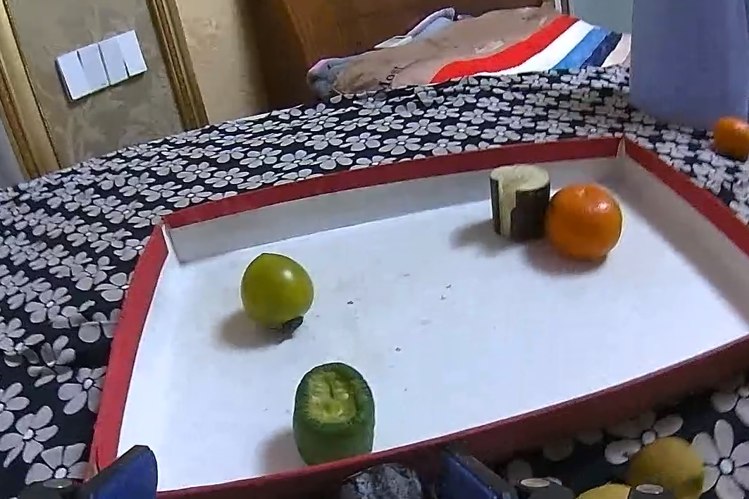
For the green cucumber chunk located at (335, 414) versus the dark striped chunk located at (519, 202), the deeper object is the dark striped chunk.
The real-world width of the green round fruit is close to 35 millimeters.
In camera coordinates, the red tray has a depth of 217 millimeters.
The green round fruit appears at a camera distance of 245 millimeters.
